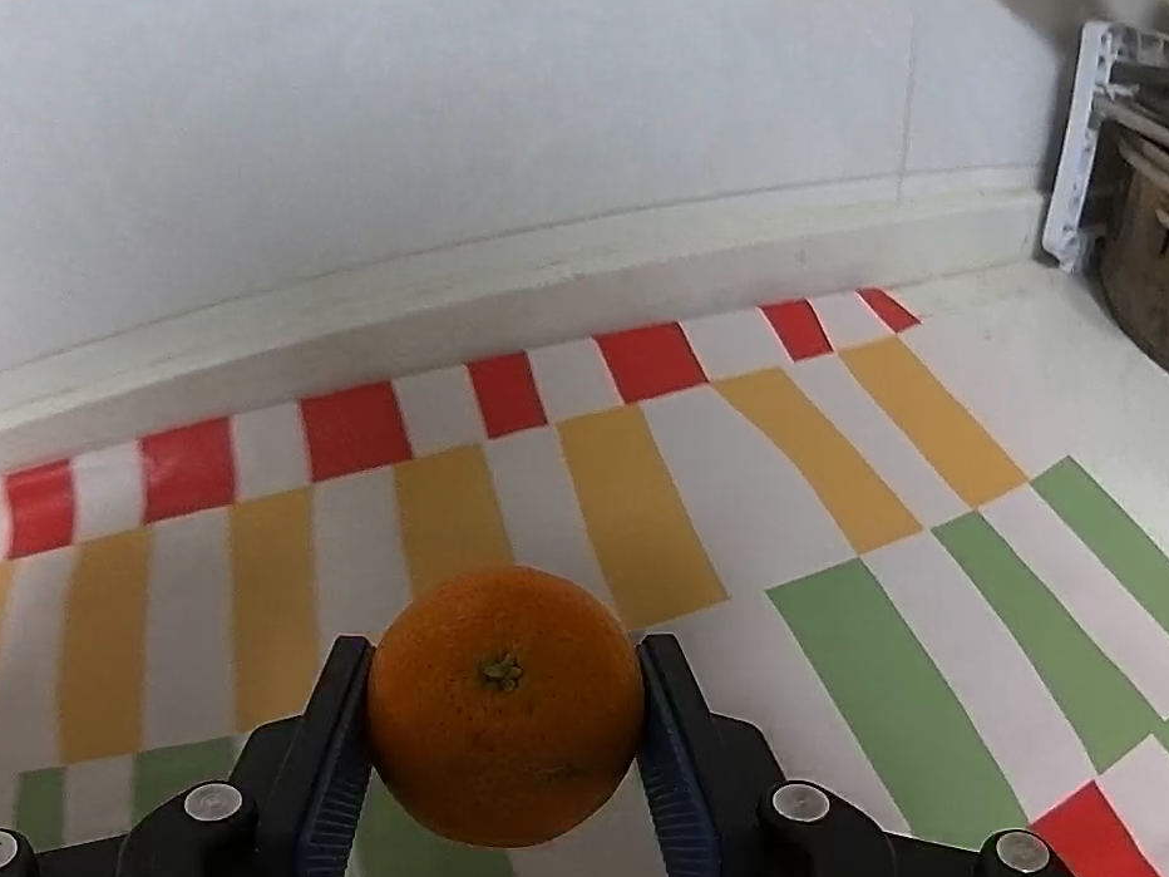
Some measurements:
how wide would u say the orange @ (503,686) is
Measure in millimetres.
37 mm

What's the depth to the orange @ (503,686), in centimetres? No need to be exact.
9 cm

